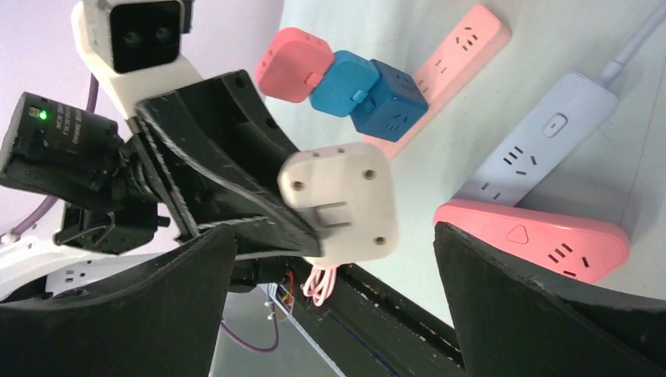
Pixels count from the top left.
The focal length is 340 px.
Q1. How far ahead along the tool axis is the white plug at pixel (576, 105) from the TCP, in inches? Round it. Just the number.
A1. 5

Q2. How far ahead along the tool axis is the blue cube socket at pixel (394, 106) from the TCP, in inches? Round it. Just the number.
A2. 8

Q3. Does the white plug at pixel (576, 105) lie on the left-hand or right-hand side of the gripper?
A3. right

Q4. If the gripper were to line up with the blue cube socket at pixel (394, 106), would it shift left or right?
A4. right

